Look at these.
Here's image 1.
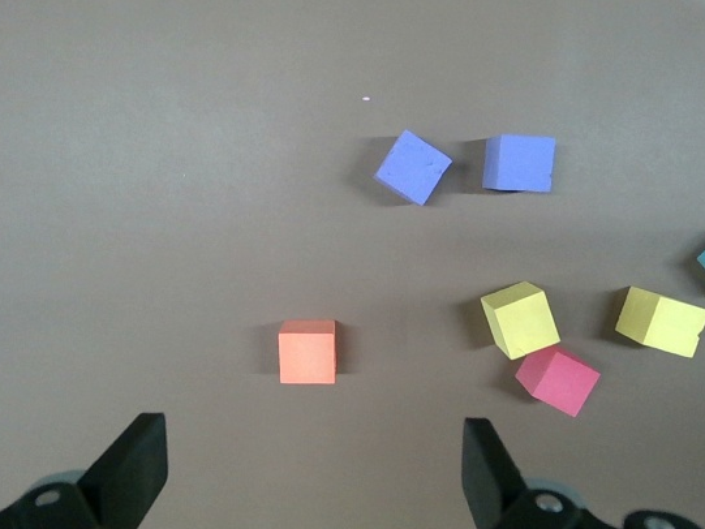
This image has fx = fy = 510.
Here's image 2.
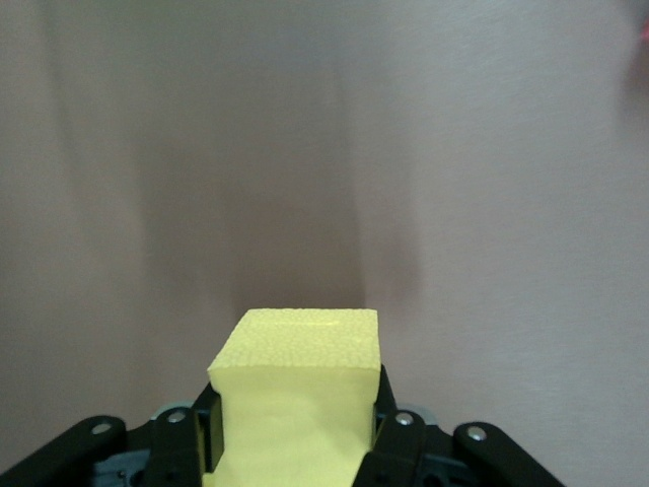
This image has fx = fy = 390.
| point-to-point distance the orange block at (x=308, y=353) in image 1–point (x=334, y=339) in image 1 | 3 cm |
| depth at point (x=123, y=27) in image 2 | 22 cm |
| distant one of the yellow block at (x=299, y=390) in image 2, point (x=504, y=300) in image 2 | point (x=504, y=300) in image 2 |
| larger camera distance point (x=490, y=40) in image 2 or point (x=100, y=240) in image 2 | point (x=100, y=240) in image 2 |
